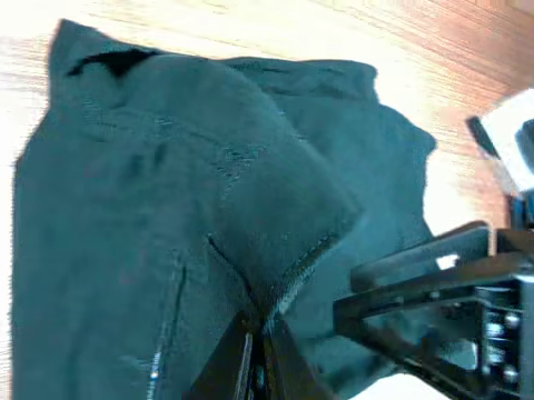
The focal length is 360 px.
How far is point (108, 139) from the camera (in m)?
0.256
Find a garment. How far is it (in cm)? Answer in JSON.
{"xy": [139, 277], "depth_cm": 25.1}
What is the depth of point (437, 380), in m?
0.147
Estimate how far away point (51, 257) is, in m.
0.234
